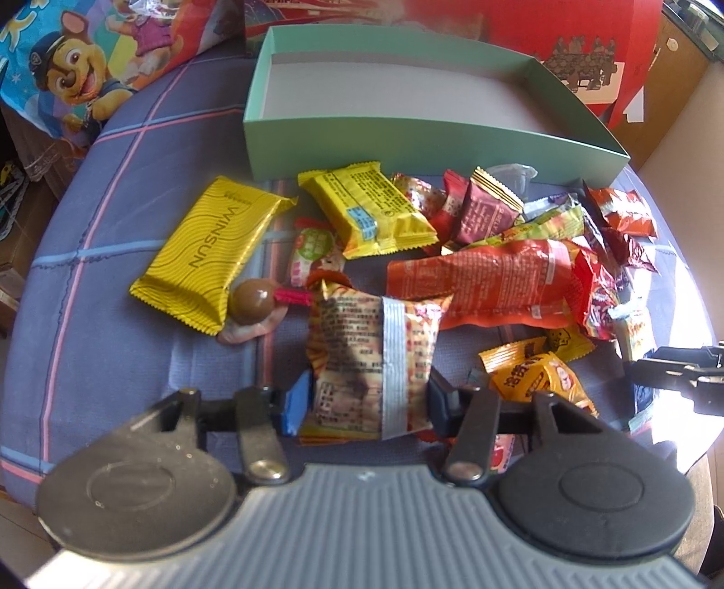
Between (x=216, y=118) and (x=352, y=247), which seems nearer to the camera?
(x=352, y=247)

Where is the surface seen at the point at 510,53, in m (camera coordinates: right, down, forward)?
(0.209, -0.341, 0.360)

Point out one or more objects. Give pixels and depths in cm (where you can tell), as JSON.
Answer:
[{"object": "yellow packet", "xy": [366, 209], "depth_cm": 20.4}, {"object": "red-orange pouch", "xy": [492, 282], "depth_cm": 19.2}, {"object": "yellow WINSUN bar", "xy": [210, 253], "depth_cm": 18.8}, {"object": "cartoon-dog gift bag", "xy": [81, 68]}, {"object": "brown lollipop", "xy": [254, 301], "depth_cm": 18.5}, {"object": "empty mint-green box", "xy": [407, 135], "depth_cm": 22.8}]

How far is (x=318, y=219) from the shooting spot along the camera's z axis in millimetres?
232

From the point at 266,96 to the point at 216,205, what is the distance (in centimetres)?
18.1

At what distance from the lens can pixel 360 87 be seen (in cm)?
32.9

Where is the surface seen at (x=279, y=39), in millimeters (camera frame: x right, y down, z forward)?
(-105, -309, 319)

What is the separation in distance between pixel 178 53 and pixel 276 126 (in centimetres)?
31.3

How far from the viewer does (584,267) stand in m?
0.188

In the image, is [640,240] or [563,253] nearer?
[563,253]

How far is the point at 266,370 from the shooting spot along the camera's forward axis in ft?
0.588

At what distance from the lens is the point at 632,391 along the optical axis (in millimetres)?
189

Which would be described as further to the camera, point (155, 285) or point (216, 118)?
point (216, 118)

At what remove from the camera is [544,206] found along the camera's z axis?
0.852 ft

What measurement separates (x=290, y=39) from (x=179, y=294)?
0.344m

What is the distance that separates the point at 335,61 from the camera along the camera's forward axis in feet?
1.179

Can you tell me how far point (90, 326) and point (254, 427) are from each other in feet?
0.613

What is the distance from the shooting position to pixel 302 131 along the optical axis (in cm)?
21.1
